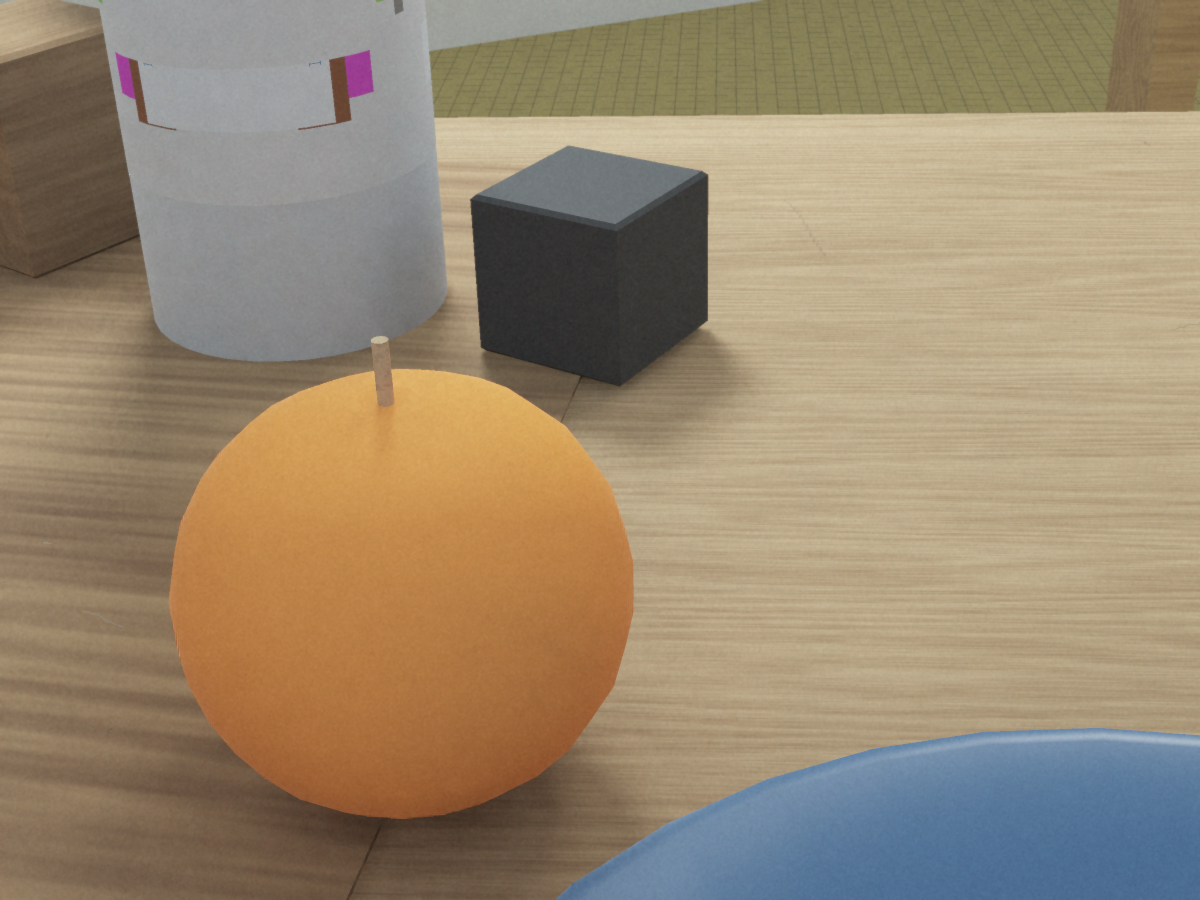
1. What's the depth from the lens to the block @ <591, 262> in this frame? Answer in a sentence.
The distance between the lens and the block @ <591, 262> is 37.7 centimeters.
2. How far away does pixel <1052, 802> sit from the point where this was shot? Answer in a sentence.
In camera coordinates, pixel <1052, 802> has a depth of 24.0 centimeters.
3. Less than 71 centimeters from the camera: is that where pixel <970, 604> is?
Yes.
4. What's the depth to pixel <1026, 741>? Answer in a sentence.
From where the picture was taken, pixel <1026, 741> is about 24.6 centimeters away.
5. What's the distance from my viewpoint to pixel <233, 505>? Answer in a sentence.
Seen from the camera, pixel <233, 505> lies at a depth of 23.8 centimeters.
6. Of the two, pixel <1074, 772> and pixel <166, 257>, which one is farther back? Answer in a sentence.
Of pixel <1074, 772> and pixel <166, 257>, the more remote from the camera is pixel <166, 257>.
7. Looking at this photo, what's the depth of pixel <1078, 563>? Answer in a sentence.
As far as I can tell, pixel <1078, 563> is 32.2 centimeters from the camera.
